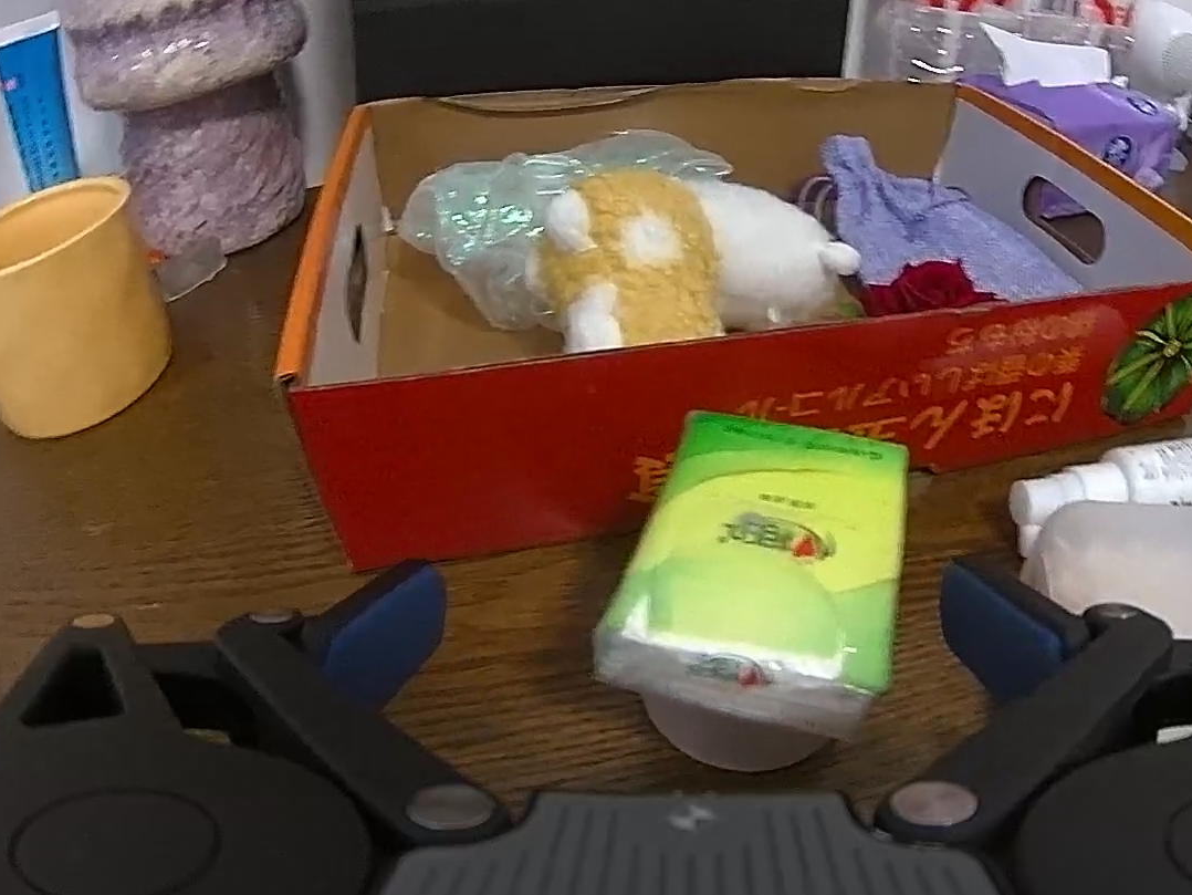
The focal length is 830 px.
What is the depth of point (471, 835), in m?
0.057
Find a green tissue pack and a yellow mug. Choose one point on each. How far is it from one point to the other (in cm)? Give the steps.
Green tissue pack: at (754, 600), depth ≈ 14.1 cm
Yellow mug: at (48, 295), depth ≈ 24.0 cm
Offset in the image plane ≈ 26.2 cm
Depth offset = 24.0 - 14.1 = 9.9 cm
Total distance = sqrt(offset in the image plane^2 + depth offset^2) = sqrt(26.2^2 + 9.9^2) = 28.0 cm
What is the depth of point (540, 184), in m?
0.316
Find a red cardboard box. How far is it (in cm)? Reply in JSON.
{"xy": [453, 436], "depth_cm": 20.4}
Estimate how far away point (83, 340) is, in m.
0.258
